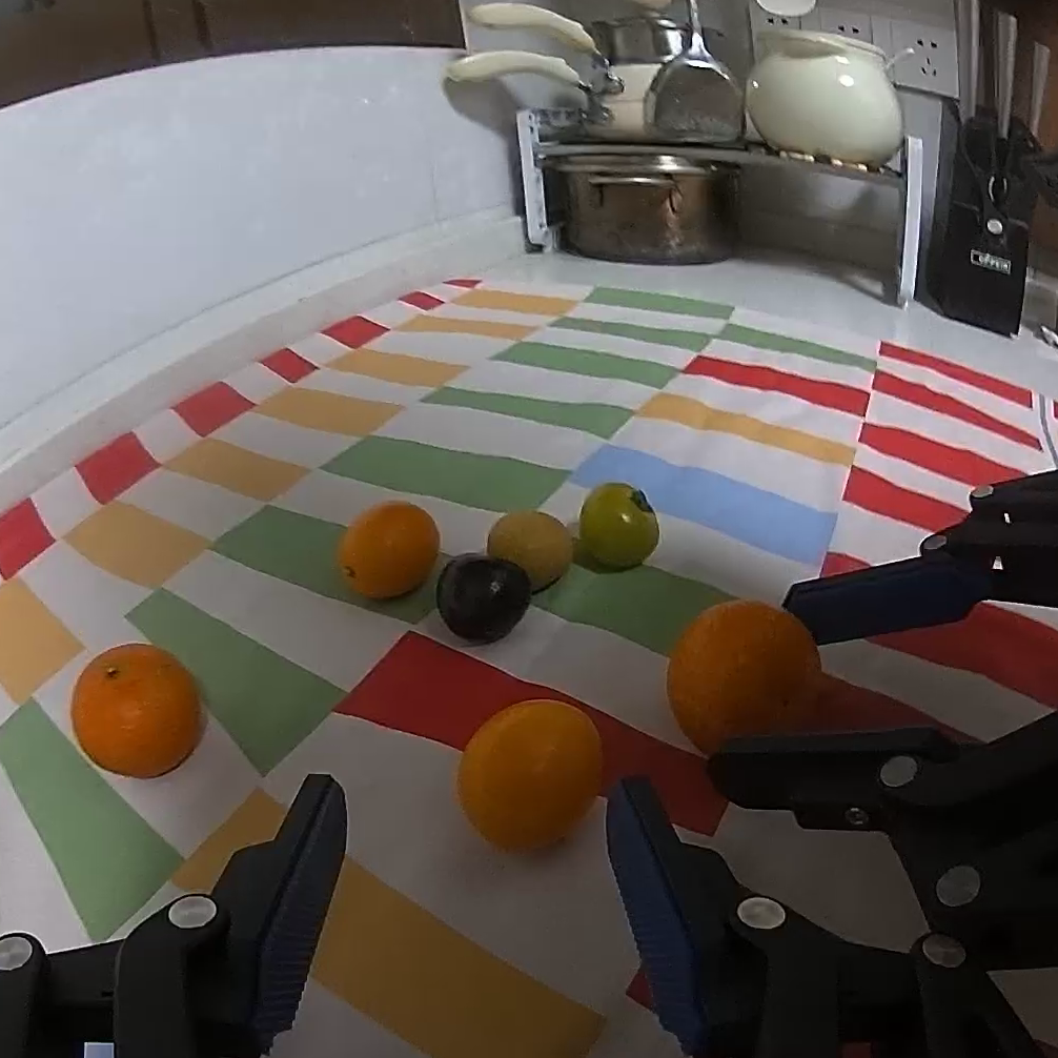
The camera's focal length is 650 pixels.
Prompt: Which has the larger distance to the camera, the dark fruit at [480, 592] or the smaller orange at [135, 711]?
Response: the dark fruit

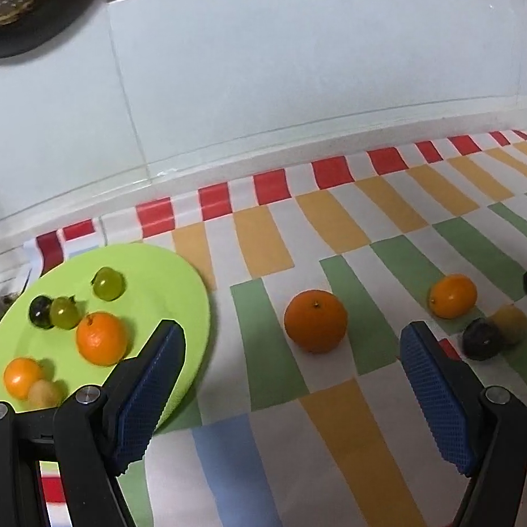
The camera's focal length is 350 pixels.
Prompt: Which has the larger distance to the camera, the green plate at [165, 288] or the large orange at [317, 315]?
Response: the green plate

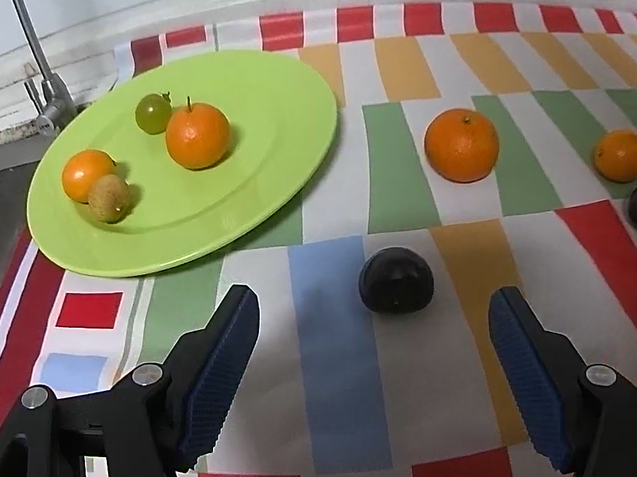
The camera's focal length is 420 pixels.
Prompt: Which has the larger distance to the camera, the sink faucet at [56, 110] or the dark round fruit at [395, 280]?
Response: the sink faucet

